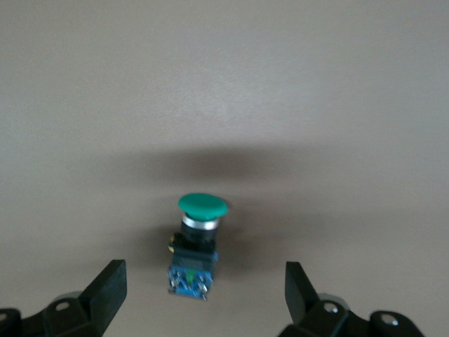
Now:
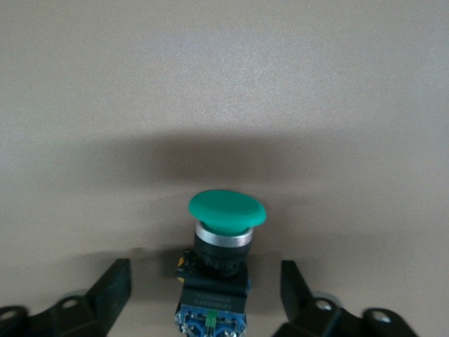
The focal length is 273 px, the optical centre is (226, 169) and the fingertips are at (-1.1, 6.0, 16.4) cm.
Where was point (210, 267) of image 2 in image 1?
[190, 242]
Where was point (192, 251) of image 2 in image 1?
[179, 233]
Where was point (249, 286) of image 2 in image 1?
[216, 254]
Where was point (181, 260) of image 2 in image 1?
[172, 239]
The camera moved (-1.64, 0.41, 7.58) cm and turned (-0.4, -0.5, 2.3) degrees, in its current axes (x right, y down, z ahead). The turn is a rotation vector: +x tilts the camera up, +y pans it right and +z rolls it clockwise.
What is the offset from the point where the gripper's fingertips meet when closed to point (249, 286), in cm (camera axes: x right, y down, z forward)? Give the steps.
In image 1: (216, 254)
Lens distortion: small
Without the rotation = (216, 254) rotated by (0.4, 0.5, -2.3) degrees = (222, 252)
Disparity in y = 252 - 286 = -34 px
Pixels from centre = 252 - 169 = 83 px
Depth = (focal length × move down - pixels from centre × move ahead) / disparity = (273 × 0.41 - 83 × 7.58) / (-34) = (111.93 - 629.14) / (-34) = -517.21 / (-34) = 15.2 cm
Right of the camera = (x - centre x) × depth / focal length = (249 - 226) × 15.2 / 273 = 1.3 cm
Down from the camera = (y - centre y) × depth / focal length = (286 - 169) × 15.2 / 273 = 6.5 cm
Offset = (right, down, depth) - fingertips = (1.3, 6.5, 15.2) - (-1.1, 6.0, 16.4) = (2.4, 0.5, -1.2) cm
Would the fingertips close on that exact spot? maybe
